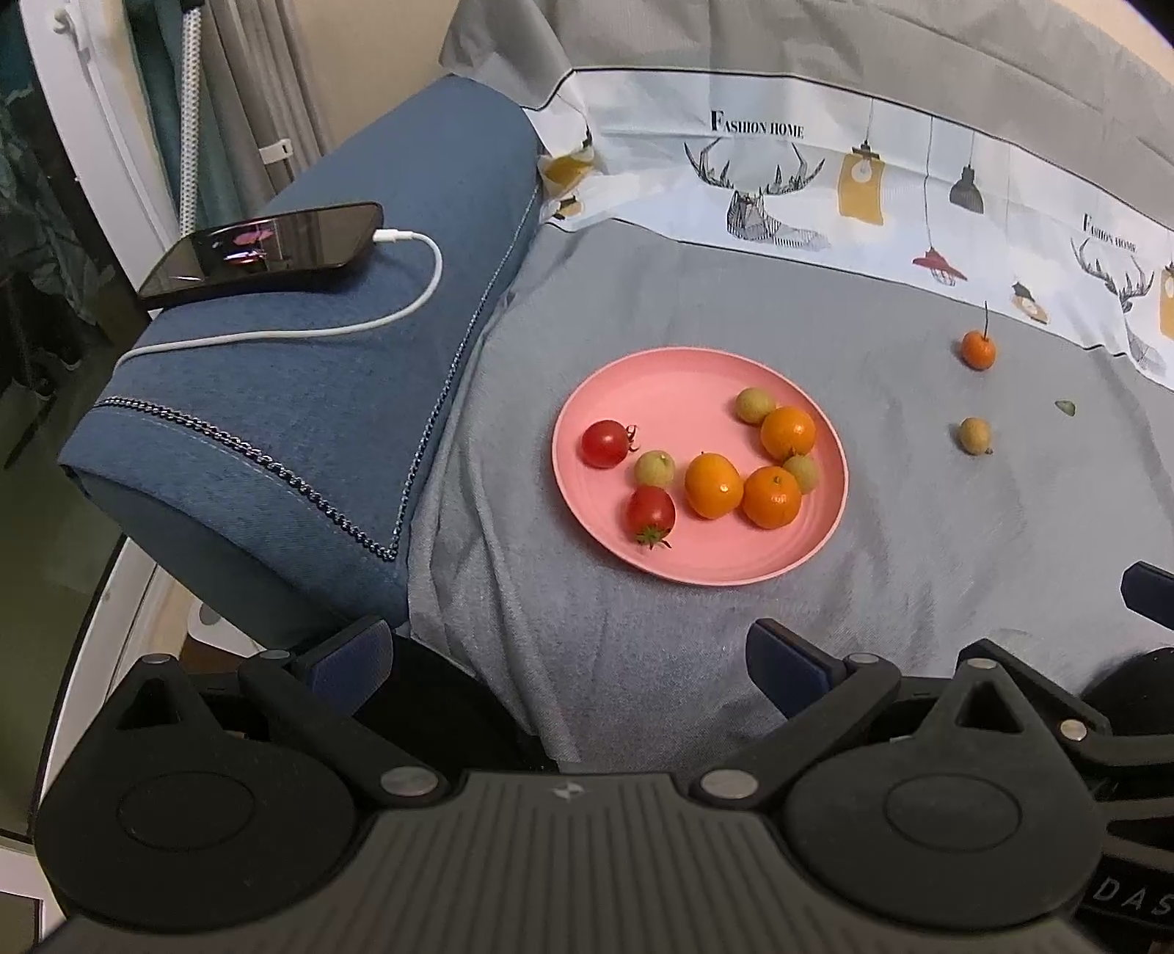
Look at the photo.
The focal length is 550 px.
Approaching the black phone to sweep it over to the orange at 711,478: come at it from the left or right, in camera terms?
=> left
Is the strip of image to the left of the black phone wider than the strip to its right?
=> no
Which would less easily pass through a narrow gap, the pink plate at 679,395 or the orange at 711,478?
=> the pink plate
